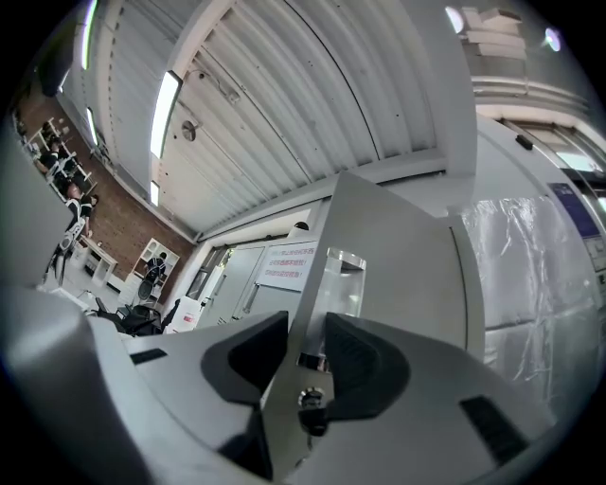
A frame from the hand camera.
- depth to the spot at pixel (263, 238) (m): 2.22
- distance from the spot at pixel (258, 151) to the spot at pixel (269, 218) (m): 0.83
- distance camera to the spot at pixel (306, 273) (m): 0.36
